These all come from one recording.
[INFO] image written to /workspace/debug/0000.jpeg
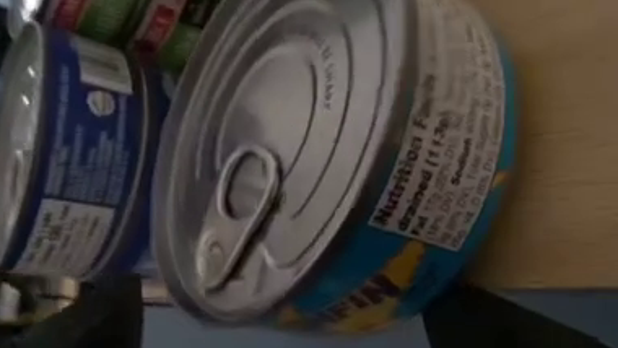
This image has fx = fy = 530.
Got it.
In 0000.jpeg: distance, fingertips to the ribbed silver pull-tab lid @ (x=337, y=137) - 3.7 cm
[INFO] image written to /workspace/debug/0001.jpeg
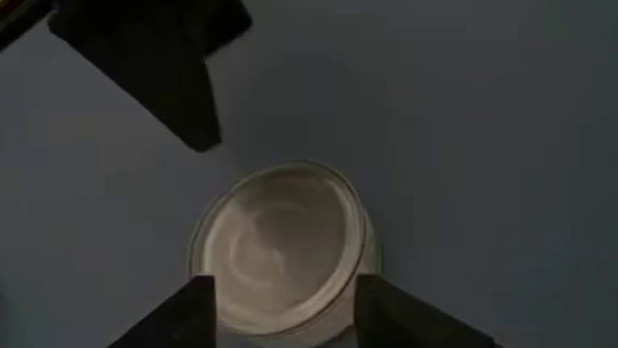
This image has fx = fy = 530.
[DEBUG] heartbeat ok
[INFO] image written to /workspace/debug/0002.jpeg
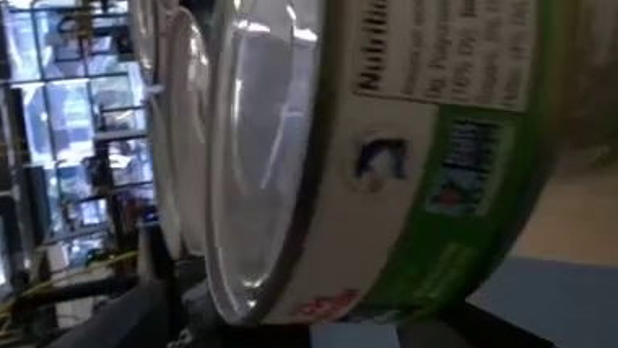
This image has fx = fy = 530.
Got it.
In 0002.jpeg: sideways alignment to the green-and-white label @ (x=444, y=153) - 1.7 cm to the right
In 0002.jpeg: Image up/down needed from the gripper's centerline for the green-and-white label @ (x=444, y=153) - up
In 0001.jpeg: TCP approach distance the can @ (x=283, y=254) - 11.5 cm
